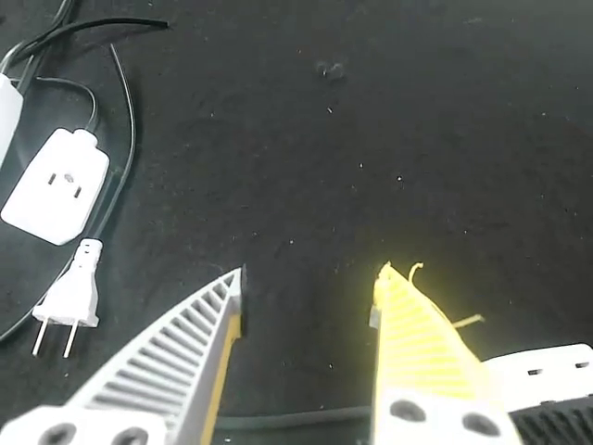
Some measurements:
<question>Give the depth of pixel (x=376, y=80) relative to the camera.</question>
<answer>29.6 cm</answer>
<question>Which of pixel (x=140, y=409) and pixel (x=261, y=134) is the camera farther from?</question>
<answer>Pixel (x=261, y=134)</answer>
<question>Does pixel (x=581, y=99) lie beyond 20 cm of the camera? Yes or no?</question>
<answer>Yes</answer>
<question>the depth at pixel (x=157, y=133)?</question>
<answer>24.9 cm</answer>
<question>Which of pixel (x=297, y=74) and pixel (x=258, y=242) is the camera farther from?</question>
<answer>Pixel (x=297, y=74)</answer>
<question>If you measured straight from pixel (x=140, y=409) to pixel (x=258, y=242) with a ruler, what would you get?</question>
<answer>14.2 cm</answer>
